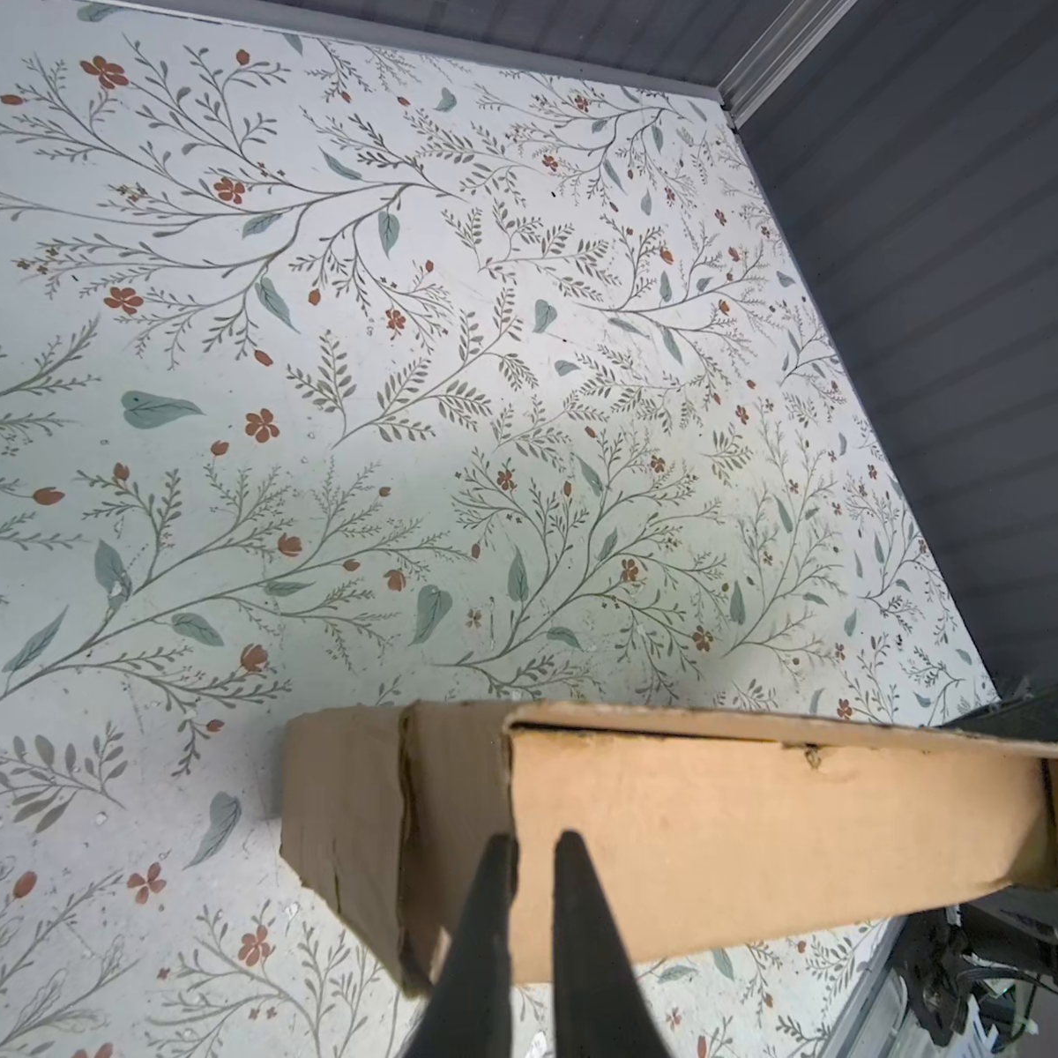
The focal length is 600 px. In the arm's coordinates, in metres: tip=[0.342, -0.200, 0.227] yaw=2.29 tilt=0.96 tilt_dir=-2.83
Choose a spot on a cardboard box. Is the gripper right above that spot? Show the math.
Cardboard box: at (759, 824)
Where the gripper would land: (463, 859)
Gap right in the picture ≈ 0.090 m
Gap up in the picture ≈ 0.003 m
Picture right, in the arm's axes = (cos(yaw), sin(yaw)) = (cos(2.29), sin(2.29)) = (-0.659, 0.752)
Picture up, in the arm's axes = (-sin(yaw), cos(yaw)) = (-0.752, -0.659)
Move = gap right * picture right + gap up * picture up = 0.090 * (-0.659, 0.752) + 0.003 * (-0.752, -0.659) = (-0.062, 0.066) m
Target = tip + move = (0.342, -0.200) + (-0.062, 0.066) = (0.280, -0.134) m
Distance to move = sqrt((-0.062)^2 + 0.066^2) = 0.091 m
Lined up (within 0.02 m)? 0.091 >= 0.02, so no
